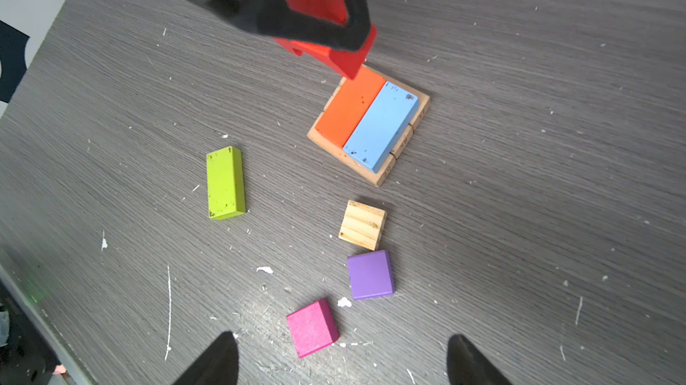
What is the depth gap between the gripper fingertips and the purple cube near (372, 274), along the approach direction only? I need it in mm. About 92 millimetres
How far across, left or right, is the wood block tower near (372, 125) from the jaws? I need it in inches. Right 0.9 inches
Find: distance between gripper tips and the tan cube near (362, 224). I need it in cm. About 12.2 centimetres
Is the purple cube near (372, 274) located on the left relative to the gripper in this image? No
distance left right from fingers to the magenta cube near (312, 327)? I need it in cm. Left 2.2 centimetres
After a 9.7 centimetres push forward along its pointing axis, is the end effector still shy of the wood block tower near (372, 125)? Yes
